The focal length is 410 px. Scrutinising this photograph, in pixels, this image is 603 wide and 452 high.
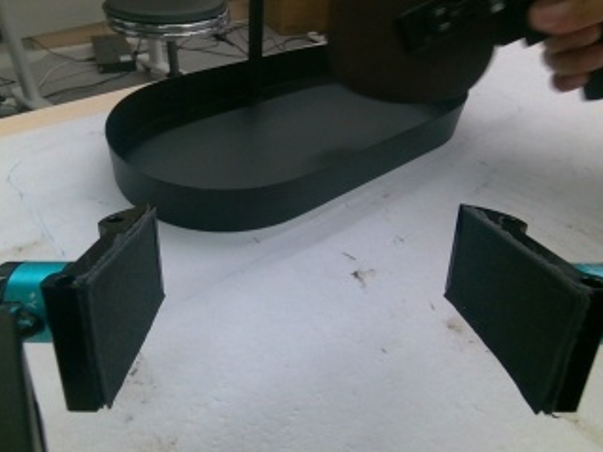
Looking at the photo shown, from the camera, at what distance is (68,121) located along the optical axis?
307mm

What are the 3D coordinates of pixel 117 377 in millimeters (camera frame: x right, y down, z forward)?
(-37, 30, 79)

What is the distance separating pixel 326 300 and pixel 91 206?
0.492ft

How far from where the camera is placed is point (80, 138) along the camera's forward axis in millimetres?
289

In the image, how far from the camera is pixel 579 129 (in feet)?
1.233

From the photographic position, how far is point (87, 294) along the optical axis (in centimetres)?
6.8

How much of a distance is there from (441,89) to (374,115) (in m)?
0.086

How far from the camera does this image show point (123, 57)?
1884 mm

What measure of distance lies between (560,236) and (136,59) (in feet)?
6.694

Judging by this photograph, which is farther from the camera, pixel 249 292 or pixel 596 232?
pixel 596 232

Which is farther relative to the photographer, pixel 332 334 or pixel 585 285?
pixel 332 334

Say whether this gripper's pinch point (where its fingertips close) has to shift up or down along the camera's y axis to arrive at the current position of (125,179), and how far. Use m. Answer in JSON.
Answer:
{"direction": "up", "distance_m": 0.034}

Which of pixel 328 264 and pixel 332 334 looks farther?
pixel 328 264

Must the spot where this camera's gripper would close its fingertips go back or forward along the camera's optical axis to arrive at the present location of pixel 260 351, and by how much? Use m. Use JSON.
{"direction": "forward", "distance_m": 0.063}

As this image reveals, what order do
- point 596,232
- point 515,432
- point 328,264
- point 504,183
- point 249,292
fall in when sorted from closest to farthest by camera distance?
point 515,432
point 249,292
point 328,264
point 596,232
point 504,183

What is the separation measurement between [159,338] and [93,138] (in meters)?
0.187

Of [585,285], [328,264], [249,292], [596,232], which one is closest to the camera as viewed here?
[585,285]

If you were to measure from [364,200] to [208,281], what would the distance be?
11.6 centimetres

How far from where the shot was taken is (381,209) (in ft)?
0.854

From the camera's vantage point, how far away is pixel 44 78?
1747 mm

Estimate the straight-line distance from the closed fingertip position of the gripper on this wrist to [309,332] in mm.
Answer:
83

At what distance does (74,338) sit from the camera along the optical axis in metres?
0.069

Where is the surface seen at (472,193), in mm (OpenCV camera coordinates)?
(114, -22, 284)

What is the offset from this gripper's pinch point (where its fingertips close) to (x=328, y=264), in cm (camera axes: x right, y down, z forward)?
(1.4, 1.3, 10.6)

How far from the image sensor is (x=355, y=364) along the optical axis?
0.177 m

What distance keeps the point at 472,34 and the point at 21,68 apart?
1652 mm

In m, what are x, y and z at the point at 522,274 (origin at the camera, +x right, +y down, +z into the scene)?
(0.042, 0.009, 0.082)
